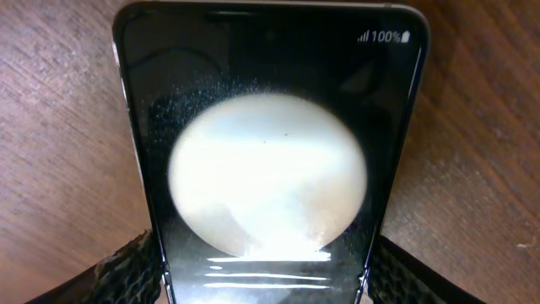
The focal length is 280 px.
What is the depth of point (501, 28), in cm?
6.7
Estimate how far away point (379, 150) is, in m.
0.071
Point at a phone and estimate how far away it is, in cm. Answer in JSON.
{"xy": [271, 84], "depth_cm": 6.4}
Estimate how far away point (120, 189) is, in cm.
10.6
